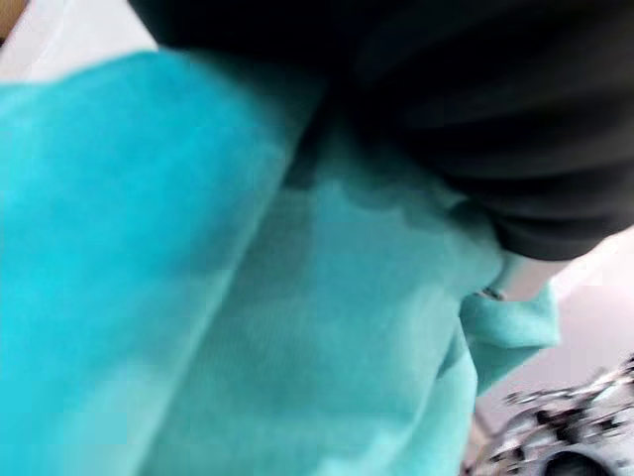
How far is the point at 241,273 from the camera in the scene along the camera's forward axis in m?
0.07

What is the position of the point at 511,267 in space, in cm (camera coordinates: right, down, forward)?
(6.3, 0.7, 10.1)

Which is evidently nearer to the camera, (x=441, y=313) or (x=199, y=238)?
(x=199, y=238)

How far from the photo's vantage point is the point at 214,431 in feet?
0.20

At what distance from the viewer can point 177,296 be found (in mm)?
59

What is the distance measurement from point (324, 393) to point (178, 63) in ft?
0.25

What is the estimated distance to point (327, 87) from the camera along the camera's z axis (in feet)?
0.22

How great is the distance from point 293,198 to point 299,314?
27mm

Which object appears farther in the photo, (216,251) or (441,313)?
(441,313)

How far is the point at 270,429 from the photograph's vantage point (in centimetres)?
6.5

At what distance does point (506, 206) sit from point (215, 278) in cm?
7.1

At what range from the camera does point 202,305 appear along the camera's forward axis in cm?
6.1

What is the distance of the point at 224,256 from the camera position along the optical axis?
0.06 meters

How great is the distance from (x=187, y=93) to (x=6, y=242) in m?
0.04

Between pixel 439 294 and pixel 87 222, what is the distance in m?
0.08

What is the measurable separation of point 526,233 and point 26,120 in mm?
121

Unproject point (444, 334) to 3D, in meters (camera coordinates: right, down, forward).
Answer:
(0.034, 0.025, 0.086)

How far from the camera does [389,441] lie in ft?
0.25

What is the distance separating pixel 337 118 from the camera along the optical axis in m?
0.07

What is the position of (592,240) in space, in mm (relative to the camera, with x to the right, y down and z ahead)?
(71, -2, 80)
